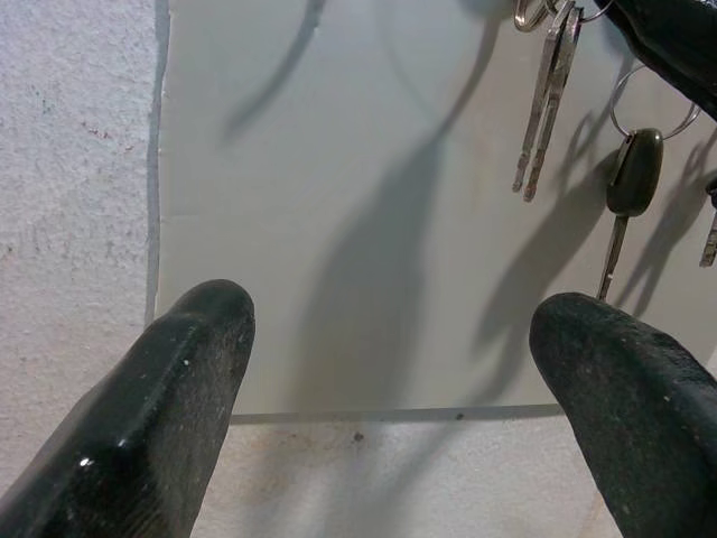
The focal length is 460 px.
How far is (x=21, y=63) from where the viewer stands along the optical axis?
132 mm

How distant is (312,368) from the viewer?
19.4 cm

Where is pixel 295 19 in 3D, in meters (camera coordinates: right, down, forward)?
(-0.022, -0.079, 0.144)

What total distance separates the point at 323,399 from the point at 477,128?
13.0 cm

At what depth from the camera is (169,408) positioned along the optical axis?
61 mm

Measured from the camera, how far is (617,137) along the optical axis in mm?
190

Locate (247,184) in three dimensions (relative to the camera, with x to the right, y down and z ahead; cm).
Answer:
(-4.1, -2.9, 16.0)

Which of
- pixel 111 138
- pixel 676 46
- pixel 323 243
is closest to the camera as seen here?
pixel 676 46

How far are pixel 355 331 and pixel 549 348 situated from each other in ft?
0.347

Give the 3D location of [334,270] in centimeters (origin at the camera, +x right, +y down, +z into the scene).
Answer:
(-1.1, 0.1, 17.9)

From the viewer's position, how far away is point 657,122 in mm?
192

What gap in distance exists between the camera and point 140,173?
0.151 m

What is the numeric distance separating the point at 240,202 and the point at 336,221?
36mm

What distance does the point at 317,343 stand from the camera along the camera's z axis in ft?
0.623

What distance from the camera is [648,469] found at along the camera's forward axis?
0.068 meters

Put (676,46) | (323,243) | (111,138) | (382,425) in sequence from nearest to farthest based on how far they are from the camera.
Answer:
(676,46) < (111,138) < (323,243) < (382,425)

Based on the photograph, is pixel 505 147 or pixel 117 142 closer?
pixel 117 142

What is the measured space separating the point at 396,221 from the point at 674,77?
9.7 centimetres

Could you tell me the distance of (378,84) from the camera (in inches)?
6.25

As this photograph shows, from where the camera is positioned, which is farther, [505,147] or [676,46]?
[505,147]

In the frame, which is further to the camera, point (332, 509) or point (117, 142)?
point (332, 509)

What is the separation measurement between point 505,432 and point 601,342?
17.5 cm
